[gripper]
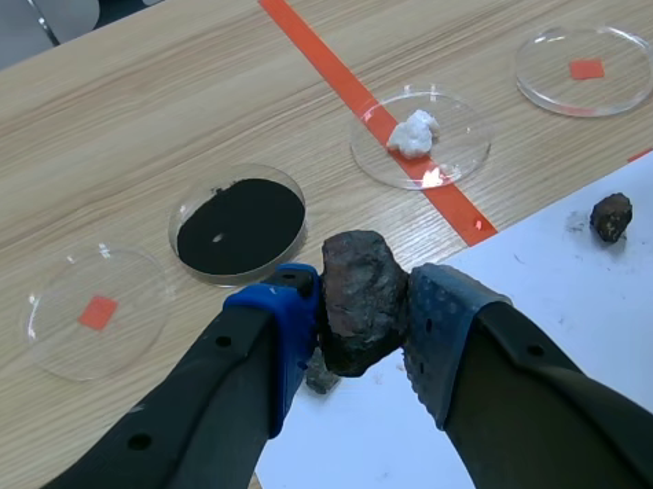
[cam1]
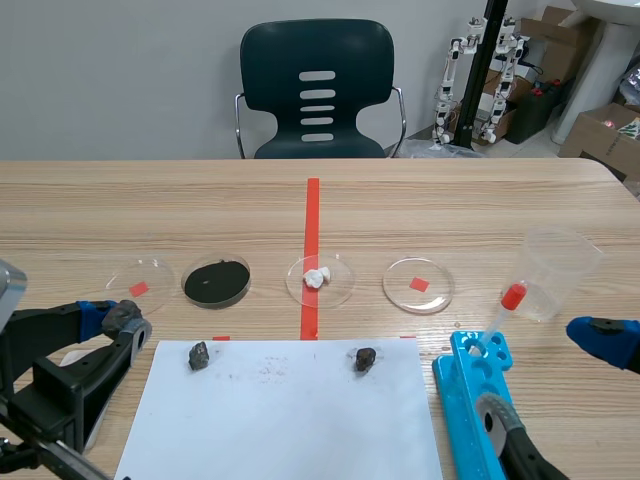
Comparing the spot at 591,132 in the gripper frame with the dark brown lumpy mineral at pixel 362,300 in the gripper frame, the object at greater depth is the spot at 591,132 in the gripper frame.
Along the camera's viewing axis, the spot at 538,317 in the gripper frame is 28.6 cm out.
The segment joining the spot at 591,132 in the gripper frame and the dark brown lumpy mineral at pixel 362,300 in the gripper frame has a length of 29.4 cm.
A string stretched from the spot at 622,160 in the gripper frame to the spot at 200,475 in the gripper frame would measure 34.3 cm.
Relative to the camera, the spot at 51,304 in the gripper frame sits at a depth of 32.6 cm.
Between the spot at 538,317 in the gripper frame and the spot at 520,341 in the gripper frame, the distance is 20.1 cm.
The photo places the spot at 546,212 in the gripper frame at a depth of 32.4 cm.
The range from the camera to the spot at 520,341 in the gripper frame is 10.1 cm.
